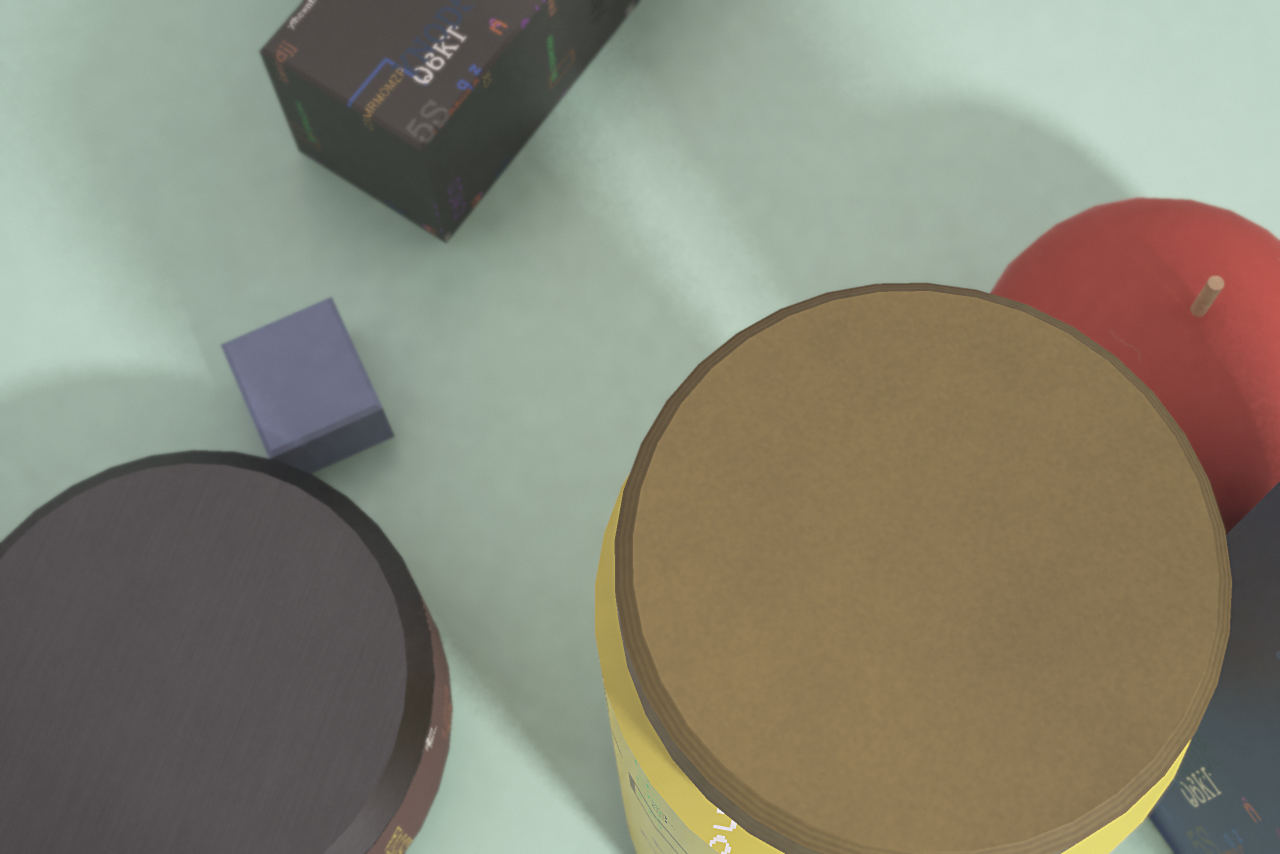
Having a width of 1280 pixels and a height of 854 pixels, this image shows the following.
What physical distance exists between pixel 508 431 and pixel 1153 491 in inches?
6.94

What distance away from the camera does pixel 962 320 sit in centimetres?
19.6

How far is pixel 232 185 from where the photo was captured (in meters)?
0.366

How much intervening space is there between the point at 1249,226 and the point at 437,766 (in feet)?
0.551

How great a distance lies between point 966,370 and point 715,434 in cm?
2.9

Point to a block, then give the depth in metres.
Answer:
[307,389], 0.331 metres

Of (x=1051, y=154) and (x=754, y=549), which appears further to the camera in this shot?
(x=1051, y=154)

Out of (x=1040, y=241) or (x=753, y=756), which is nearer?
(x=753, y=756)

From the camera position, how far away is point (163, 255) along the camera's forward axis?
1.182ft

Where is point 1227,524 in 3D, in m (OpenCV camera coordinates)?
(0.098, 0.016, 0.296)

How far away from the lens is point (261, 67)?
1.233 feet

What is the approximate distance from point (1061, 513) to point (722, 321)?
0.558 feet

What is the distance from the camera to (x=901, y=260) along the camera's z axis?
357mm

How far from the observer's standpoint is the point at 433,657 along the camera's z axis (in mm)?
299

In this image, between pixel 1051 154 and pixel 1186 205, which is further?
pixel 1051 154

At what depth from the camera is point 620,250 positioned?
359 millimetres

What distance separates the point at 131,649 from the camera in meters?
0.295

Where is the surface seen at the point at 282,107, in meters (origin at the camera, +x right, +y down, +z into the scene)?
(-0.071, -0.063, 0.351)
